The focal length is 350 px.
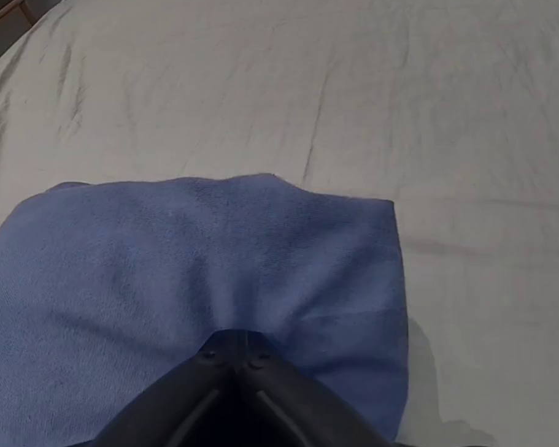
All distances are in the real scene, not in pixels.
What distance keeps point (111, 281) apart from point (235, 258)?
0.151 ft

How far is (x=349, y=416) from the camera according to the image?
0.228ft

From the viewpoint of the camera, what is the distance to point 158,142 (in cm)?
23.9

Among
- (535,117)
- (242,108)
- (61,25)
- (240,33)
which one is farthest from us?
(61,25)

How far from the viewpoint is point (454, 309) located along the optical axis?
0.13m

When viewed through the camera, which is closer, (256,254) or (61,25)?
(256,254)

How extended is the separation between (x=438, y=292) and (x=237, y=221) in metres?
0.09

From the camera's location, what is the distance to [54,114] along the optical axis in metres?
0.33

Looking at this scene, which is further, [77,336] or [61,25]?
[61,25]

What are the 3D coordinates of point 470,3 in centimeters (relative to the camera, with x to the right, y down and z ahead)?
(18.5, -19.5, 25.2)

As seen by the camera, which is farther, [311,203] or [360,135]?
[360,135]

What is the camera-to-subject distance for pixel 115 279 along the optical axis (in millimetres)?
116

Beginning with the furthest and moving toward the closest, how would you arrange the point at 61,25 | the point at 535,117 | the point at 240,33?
the point at 61,25
the point at 240,33
the point at 535,117

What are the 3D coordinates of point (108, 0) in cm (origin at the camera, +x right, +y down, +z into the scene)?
(-37.1, -49.5, 60.3)

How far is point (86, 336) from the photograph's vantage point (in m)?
0.11

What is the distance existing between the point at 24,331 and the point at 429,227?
0.580 ft

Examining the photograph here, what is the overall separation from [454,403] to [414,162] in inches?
4.67

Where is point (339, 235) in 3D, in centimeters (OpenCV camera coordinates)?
(2.2, 0.4, 12.7)

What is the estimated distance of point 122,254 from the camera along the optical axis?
0.12 metres

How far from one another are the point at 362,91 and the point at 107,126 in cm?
21.6

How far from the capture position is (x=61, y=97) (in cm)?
34.9

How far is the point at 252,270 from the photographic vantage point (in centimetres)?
11.8

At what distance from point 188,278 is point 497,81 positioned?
0.736ft
